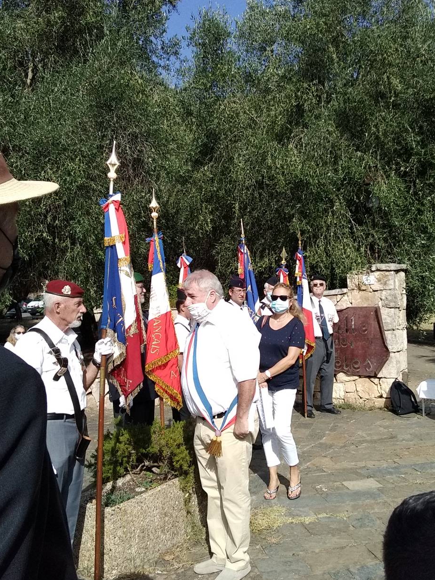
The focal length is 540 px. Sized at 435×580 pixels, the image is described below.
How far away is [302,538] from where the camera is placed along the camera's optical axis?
4452mm

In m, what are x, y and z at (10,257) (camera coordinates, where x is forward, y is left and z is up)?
(1.27, 0.48, 0.08)

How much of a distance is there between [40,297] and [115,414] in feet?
24.9

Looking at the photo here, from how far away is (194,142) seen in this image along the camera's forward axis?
1312cm

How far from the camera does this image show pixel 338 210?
11640 mm

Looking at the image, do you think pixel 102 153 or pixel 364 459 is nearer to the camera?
pixel 364 459

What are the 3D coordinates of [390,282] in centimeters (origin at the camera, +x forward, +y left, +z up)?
(954, -306, 13)

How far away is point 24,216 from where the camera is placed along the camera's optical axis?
10.3 metres

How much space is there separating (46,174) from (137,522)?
297 inches

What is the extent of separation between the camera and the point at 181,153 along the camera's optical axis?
40.9ft

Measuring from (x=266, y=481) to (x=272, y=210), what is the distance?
7678mm

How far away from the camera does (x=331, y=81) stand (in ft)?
42.9

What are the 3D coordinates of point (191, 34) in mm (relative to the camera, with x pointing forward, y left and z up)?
(14220, 653, 6562)

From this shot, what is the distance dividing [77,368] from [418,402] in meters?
6.87

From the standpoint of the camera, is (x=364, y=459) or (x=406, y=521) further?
(x=364, y=459)

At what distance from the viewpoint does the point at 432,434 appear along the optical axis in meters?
7.41

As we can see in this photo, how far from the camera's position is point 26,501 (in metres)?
0.95

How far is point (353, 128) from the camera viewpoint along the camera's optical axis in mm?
12144

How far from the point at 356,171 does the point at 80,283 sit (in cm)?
611

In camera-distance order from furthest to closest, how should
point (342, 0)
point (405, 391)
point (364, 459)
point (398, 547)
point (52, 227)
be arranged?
point (342, 0) > point (52, 227) > point (405, 391) > point (364, 459) > point (398, 547)

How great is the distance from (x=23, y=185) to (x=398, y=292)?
9.04m

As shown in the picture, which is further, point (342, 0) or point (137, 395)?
point (342, 0)

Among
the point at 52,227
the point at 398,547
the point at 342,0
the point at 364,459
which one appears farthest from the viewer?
the point at 342,0
